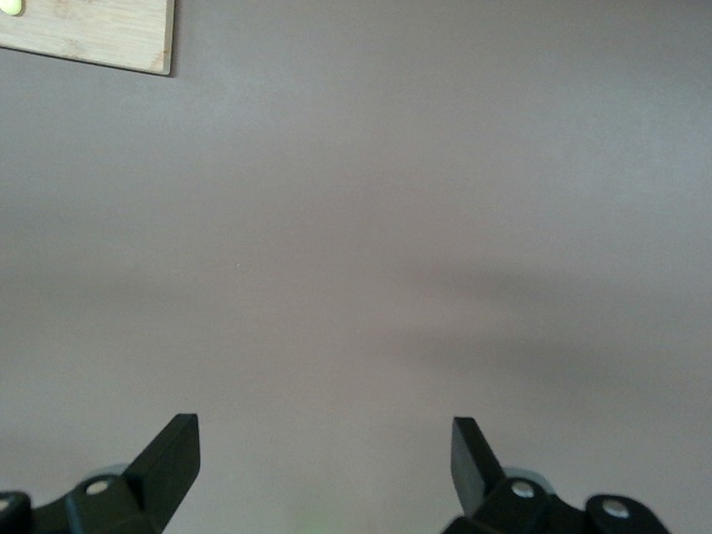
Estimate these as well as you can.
Is point (405,472) nearer to the camera than point (422,165), or the other way round?
a) point (405,472)
b) point (422,165)
b
Say the depth of point (581,144).
a) 61 mm
b) 482 mm
c) 242 mm
d) 121 mm
b
is point (663,332) more distant from the lens than point (540,512)
a) No
b) Yes
b
In this picture, how far from the camera is point (655,398)?
a) 1044 mm
b) 554 mm
b
